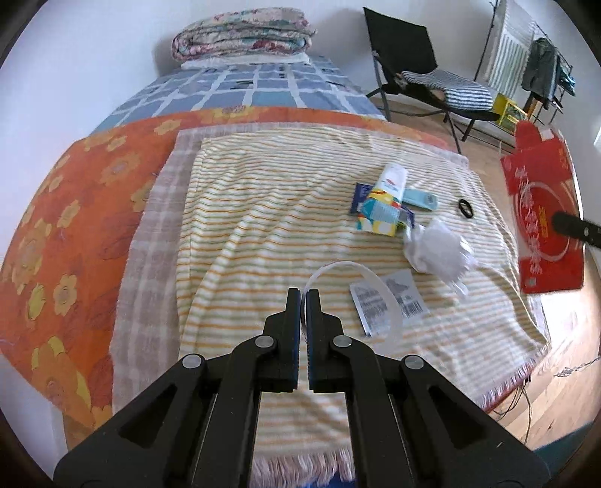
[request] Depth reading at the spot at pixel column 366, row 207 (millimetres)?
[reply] 240 millimetres
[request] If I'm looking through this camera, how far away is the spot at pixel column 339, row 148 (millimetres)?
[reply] 371 millimetres
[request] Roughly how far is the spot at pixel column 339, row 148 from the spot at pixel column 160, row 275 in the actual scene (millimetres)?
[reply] 329 millimetres
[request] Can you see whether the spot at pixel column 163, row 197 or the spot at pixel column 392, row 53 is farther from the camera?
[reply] the spot at pixel column 392, row 53
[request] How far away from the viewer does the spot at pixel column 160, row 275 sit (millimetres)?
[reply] 210 millimetres
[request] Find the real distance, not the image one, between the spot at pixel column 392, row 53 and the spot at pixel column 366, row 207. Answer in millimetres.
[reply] 1437 millimetres
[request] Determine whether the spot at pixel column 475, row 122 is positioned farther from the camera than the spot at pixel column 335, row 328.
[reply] yes
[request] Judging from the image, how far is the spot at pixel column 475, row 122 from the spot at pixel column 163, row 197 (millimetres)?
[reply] 2448 millimetres
